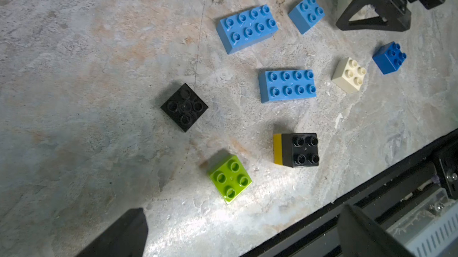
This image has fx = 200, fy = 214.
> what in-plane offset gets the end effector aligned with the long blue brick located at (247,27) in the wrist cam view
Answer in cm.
0.6 cm right, 5.5 cm up
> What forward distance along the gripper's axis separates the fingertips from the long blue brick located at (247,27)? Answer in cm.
approximately 17.0 cm
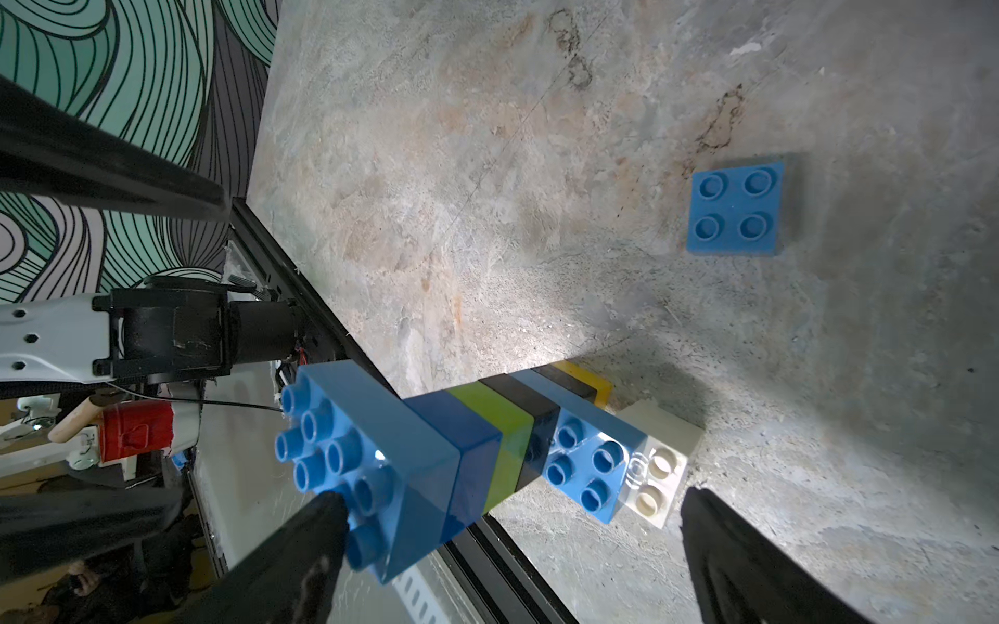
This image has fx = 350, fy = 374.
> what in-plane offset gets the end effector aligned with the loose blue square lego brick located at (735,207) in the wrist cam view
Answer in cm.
9.0 cm right, 5.9 cm up
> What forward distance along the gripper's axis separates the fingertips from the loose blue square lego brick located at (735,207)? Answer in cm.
approximately 8.1 cm
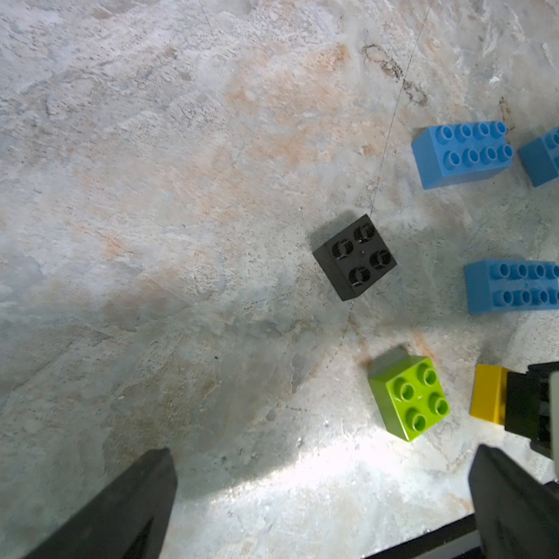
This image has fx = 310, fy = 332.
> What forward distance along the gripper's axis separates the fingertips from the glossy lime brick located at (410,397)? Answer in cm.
approximately 5.7 cm
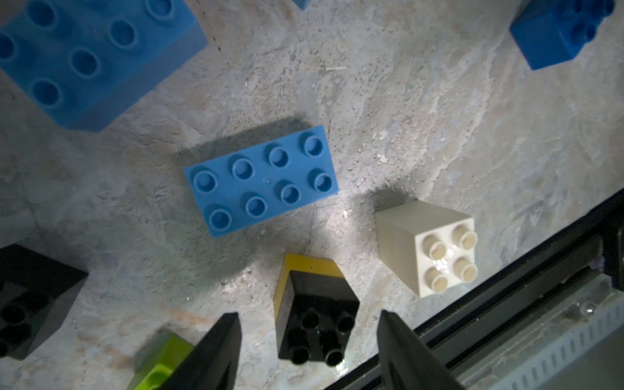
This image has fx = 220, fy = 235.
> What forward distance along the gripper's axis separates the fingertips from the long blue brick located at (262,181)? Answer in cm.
approximately 3.0 cm
